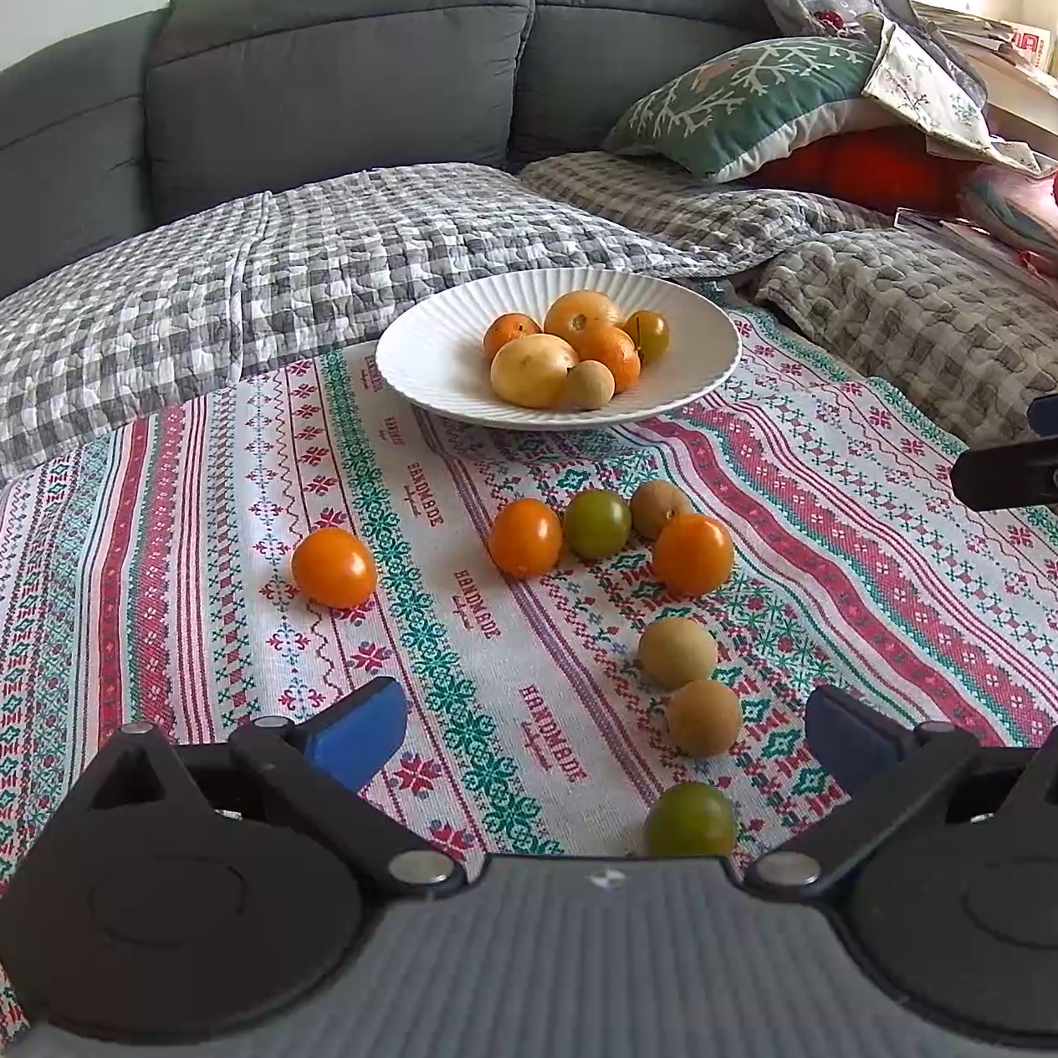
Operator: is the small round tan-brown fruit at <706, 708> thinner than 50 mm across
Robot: Yes
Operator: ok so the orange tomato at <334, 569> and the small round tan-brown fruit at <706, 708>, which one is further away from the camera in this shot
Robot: Looks like the orange tomato.
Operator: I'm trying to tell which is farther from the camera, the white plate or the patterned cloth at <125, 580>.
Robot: The white plate.
